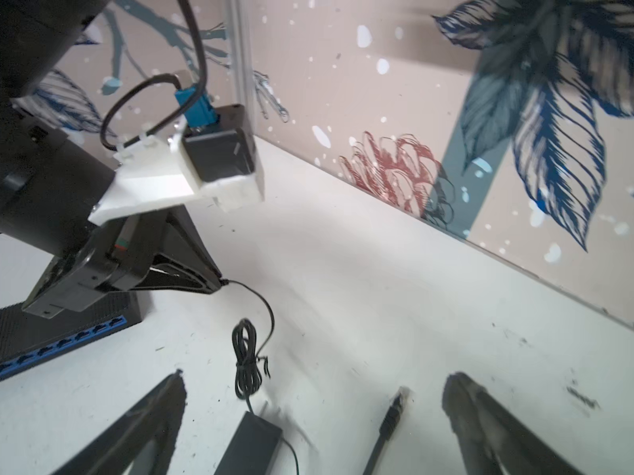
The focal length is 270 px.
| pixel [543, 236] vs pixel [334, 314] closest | pixel [334, 314] |
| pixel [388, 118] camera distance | 0.50 meters |
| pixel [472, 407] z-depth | 0.08 meters |
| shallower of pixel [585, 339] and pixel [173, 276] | pixel [173, 276] |
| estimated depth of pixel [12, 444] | 0.22 meters |
